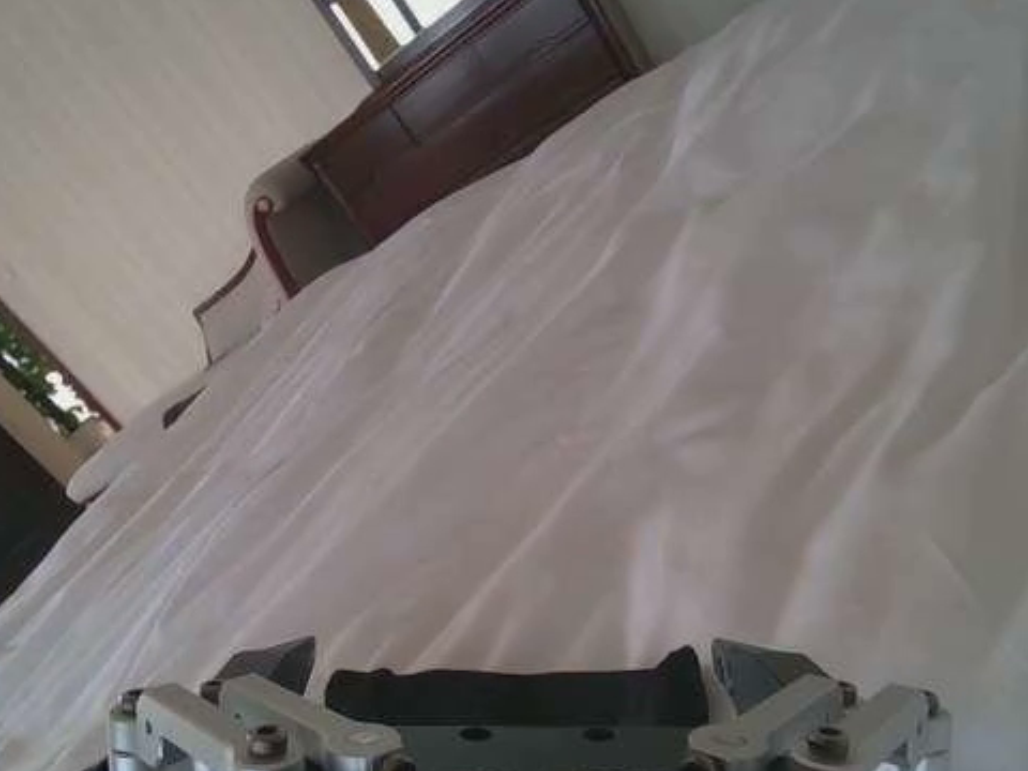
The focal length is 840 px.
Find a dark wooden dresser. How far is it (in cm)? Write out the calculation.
Position in the image: (536, 54)
Edge pixels: (337, 199), (601, 8)
Size in pixels = √((601 − 337)² + (199 − 8)²) = 326 px
Real size ≈ 111.5 cm
Distance from the camera = focal length × real size / size in pixels = 840 × 111.5 / 326 = 287.3 cm
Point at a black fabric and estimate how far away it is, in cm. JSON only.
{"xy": [664, 697], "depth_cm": 25.9}
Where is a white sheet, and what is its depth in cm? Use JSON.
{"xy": [793, 358], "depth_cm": 36.8}
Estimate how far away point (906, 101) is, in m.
0.516
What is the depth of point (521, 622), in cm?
34.7
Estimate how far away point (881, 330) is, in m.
0.338
